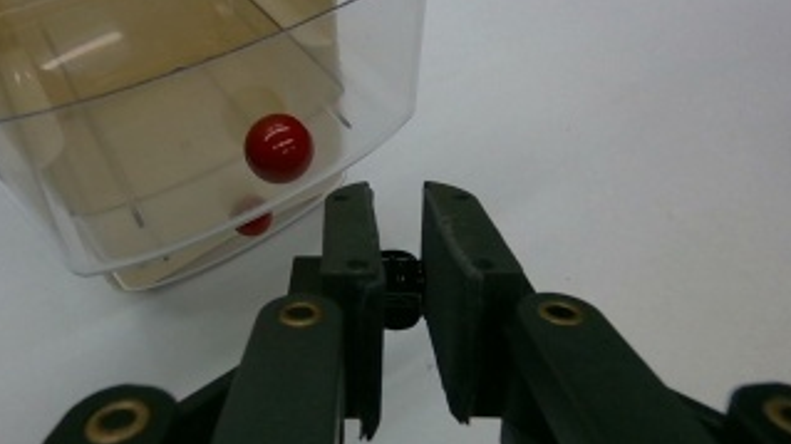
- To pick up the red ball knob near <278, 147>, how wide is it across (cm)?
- 1.7 cm
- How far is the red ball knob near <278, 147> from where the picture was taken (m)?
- 0.130 m
